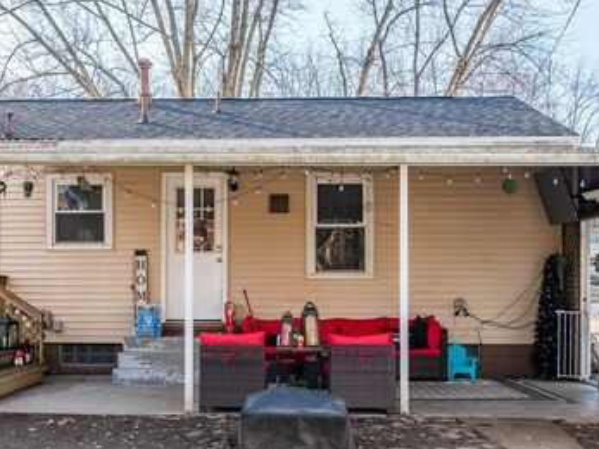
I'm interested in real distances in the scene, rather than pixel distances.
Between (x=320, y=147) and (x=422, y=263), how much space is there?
3.40 metres

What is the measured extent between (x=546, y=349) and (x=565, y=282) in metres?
0.97

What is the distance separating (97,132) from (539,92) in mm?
16921

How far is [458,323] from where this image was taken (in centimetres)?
968

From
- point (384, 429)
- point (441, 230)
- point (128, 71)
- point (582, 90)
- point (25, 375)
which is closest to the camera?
point (384, 429)

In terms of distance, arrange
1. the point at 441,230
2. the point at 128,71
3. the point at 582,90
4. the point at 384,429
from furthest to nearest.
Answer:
1. the point at 582,90
2. the point at 128,71
3. the point at 441,230
4. the point at 384,429

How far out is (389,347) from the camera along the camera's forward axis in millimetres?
6967

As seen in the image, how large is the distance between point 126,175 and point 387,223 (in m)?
3.75

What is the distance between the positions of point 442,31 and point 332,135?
1178 cm

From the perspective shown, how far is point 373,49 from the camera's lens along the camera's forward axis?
65.4ft

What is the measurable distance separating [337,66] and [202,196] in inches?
501

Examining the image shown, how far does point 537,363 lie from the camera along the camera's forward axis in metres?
9.68

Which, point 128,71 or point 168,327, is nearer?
point 168,327

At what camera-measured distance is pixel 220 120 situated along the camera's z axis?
1017 cm

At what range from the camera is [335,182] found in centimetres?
966

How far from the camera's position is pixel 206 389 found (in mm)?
6921

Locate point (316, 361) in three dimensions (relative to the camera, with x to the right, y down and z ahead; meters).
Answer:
(0.20, 1.63, 7.96)

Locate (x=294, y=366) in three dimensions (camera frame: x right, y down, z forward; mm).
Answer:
(-68, 1757, 8261)

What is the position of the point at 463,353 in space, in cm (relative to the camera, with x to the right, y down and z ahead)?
(225, 178, 944)

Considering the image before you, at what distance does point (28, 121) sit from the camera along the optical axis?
10.1m

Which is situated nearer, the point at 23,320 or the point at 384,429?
the point at 384,429

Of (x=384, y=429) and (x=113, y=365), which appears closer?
(x=384, y=429)

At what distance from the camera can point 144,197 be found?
9487 millimetres
